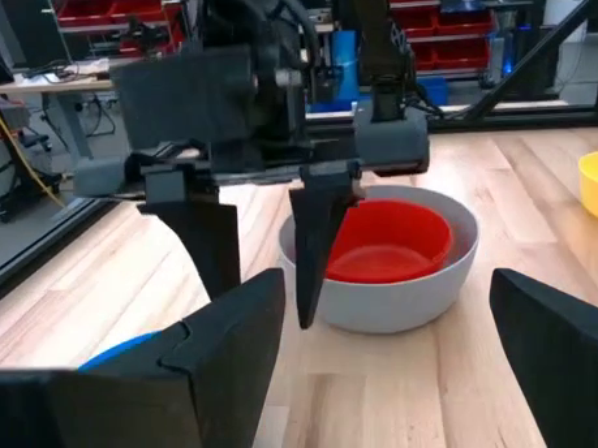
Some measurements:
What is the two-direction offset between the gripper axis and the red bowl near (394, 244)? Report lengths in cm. 2.7 cm right / 10.2 cm down
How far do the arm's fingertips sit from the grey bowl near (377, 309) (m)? 0.186 m
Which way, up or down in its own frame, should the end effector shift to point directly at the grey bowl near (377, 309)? down
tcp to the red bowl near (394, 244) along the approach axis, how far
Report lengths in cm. 26.4 cm
